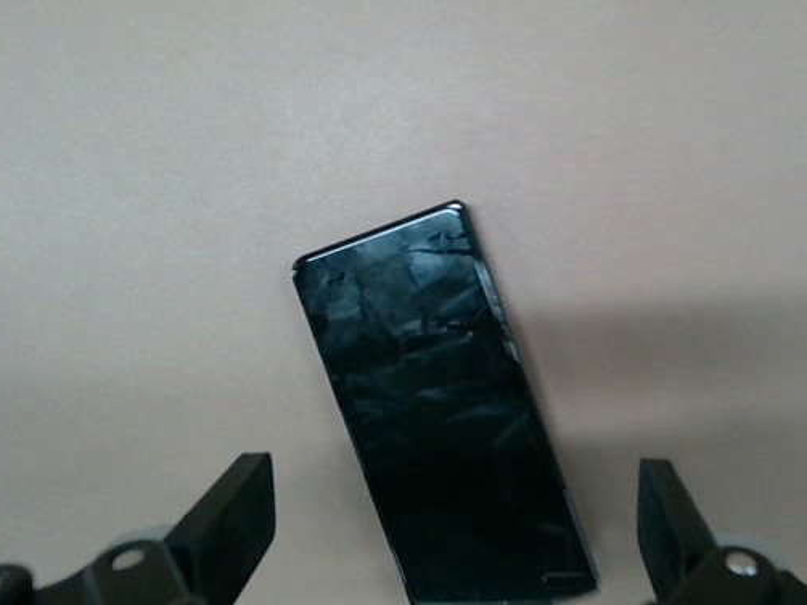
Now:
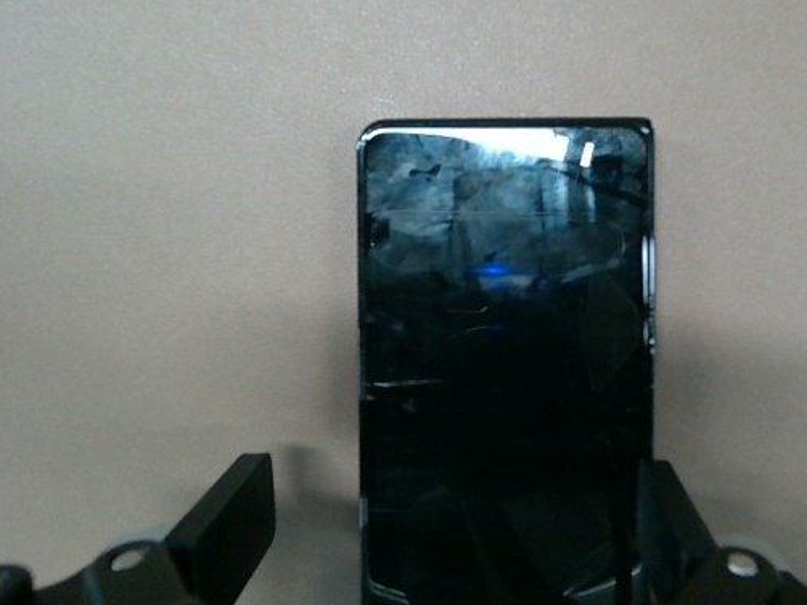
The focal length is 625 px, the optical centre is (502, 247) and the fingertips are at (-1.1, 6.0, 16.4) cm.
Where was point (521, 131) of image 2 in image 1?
[385, 234]
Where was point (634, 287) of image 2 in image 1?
[483, 304]
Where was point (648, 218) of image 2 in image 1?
[479, 260]
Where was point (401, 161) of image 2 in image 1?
[320, 277]
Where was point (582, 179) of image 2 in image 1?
[429, 250]
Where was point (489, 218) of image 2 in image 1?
[383, 293]
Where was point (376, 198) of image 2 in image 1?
[314, 305]
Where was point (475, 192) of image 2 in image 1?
[369, 281]
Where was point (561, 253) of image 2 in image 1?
[433, 298]
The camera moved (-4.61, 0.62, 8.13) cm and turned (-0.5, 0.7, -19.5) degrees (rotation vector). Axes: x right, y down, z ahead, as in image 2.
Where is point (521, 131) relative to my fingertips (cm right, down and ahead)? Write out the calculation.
In image 1: (385, 234)
Lens distortion: small
Corrected for the turn = (385, 234) rotated by (0.5, -0.7, 19.5) degrees = (389, 189)
Parallax in x = 389 - 521 = -132 px
Pixels from centre = 389 - 502 = -113 px
Depth = (focal length * move right - pixels from centre * move ahead) / parallax = (625 * (-4.61) - (-113) * 8.13) / (-132) = (-2881.25 - (-918.69)) / (-132) = -1962.56 / (-132) = 14.9 cm
Right of the camera = (x - centre x) * depth / focal length = (521 - 502) * 14.9 / 625 = 0.5 cm
Down from the camera = (y - centre y) * depth / focal length = (131 - 247) * 14.9 / 625 = -2.8 cm
From the fingertips = (right, down, depth) - fingertips = (0.5, -2.8, 14.9) - (-1.1, 6.0, 16.4) = (1.6, -8.8, -1.5) cm
Between the fingers? no
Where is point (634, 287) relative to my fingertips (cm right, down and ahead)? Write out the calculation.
In image 1: (483, 304)
Lens distortion: small
Corrected for the turn = (483, 304) rotated by (0.5, -0.7, 19.5) degrees = (458, 288)
Parallax in x = 458 - 634 = -176 px
Pixels from centre = 458 - 502 = -44 px
Depth = (focal length * move right - pixels from centre * move ahead) / parallax = (625 * (-4.61) - (-44) * 8.13) / (-176) = (-2881.25 - (-357.72)) / (-176) = -2523.53 / (-176) = 14.3 cm
Right of the camera = (x - centre x) * depth / focal length = (634 - 502) * 14.3 / 625 = 3.0 cm
Down from the camera = (y - centre y) * depth / focal length = (287 - 247) * 14.3 / 625 = 0.9 cm
From the fingertips = (right, down, depth) - fingertips = (3.0, 0.9, 14.3) - (-1.1, 6.0, 16.4) = (4.1, -5.1, -2.1) cm
Between the fingers? no
